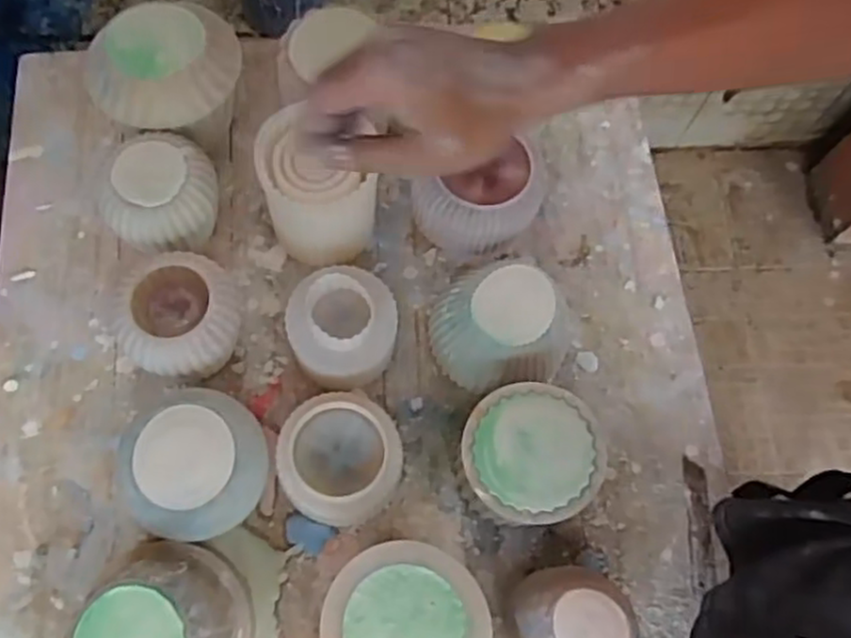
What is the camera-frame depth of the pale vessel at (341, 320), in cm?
57.7
